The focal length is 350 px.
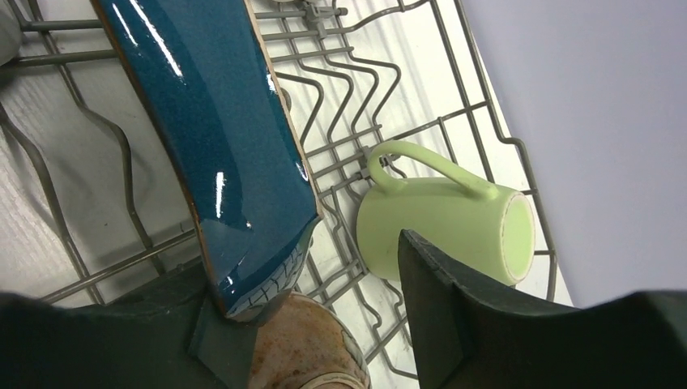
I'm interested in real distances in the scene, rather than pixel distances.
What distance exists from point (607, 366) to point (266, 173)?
0.217 feet

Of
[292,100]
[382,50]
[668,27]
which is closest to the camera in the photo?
[292,100]

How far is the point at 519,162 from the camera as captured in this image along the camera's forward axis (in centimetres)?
51.2

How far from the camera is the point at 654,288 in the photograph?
0.493 m

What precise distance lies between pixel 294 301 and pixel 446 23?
39.7 cm

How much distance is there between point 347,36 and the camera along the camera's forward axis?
0.305 m

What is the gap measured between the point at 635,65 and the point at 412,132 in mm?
285

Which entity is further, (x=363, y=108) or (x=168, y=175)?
(x=363, y=108)

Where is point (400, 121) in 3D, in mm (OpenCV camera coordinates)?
(57, -70, 338)

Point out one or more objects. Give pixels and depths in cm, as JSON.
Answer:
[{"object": "brown bowl", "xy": [300, 340], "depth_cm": 15.9}]

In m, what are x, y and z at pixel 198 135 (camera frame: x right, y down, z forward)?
(-0.028, -0.011, 0.068)

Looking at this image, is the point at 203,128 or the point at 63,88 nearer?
the point at 203,128

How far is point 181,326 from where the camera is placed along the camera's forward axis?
0.064 m

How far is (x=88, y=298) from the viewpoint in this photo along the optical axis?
16.0 cm

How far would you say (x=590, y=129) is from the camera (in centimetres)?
45.0

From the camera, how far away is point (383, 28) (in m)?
0.342

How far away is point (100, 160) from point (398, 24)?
303 mm

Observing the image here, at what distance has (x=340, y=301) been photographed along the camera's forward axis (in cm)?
25.6
